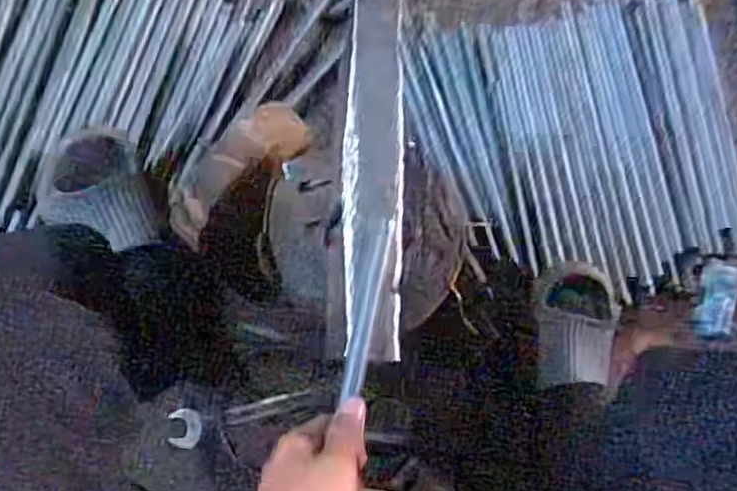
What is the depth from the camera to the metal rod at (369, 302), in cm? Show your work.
Edges: (386, 218), (345, 403)
Real span across the view ~ 13.3 cm
Apparent span = sqrt((386 - 345)**2 + (403 - 218)**2) = 189 px
Focal length ~ 710 px
Depth = focal length * real span / apparent span = 710 * 13.3 / 189 = 50.0 cm
